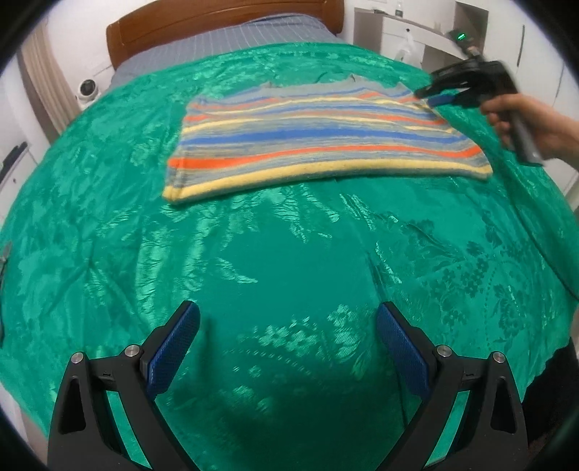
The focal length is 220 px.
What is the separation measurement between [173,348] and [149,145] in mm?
275

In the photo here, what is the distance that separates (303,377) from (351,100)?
13.12 inches

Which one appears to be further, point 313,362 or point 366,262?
point 366,262

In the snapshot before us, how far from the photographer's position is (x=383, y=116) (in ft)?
0.788

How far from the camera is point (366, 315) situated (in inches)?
4.70

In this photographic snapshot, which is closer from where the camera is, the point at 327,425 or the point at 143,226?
the point at 327,425

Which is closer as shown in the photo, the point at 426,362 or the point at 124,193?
the point at 426,362

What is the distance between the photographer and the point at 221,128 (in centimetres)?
21.1

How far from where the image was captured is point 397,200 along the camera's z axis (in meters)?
0.165

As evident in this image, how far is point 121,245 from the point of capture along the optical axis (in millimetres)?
154

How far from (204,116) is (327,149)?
0.176 m

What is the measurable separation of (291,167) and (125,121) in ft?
1.394

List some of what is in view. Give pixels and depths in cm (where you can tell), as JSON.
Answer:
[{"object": "green bedspread", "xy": [290, 260], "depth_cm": 14.2}, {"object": "wooden headboard", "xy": [217, 22]}, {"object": "striped sweater", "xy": [318, 144], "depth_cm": 20.0}]

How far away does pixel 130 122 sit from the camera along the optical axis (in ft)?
1.042

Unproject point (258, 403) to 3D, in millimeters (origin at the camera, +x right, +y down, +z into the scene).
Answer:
(-16, 88, 96)

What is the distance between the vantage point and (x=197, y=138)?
0.198m

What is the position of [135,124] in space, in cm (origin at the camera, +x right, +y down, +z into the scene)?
(-28.3, -21.5, 30.1)

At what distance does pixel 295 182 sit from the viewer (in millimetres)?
180
